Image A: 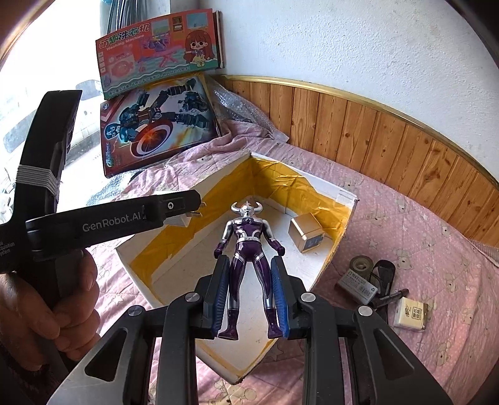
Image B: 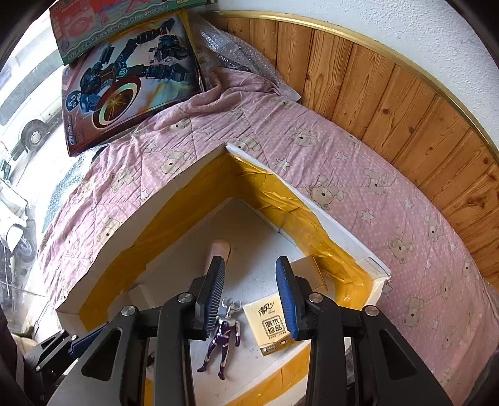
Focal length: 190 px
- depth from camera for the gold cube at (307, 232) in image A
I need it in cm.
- 32.0 centimetres
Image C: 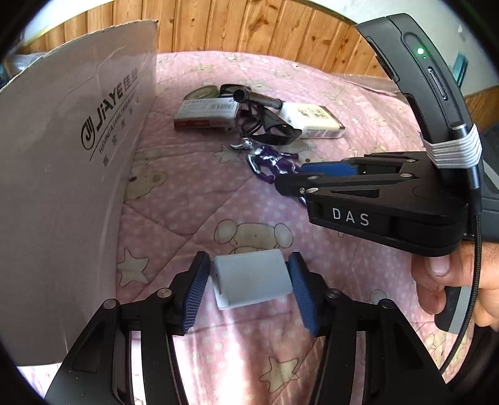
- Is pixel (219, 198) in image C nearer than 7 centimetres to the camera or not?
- nope
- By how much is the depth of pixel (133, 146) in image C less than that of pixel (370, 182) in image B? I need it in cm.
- 16.9 centimetres
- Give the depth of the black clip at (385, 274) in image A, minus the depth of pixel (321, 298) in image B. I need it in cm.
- 19.8 centimetres
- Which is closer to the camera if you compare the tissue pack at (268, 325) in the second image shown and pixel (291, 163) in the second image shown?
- the tissue pack at (268, 325) in the second image shown
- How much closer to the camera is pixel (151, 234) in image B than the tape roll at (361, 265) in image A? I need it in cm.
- 9.5 centimetres
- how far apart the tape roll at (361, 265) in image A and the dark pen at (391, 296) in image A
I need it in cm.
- 8.6 centimetres
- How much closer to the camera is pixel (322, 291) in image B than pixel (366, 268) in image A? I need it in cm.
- 8.6 centimetres
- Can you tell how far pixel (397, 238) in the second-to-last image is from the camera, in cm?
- 27.1 centimetres
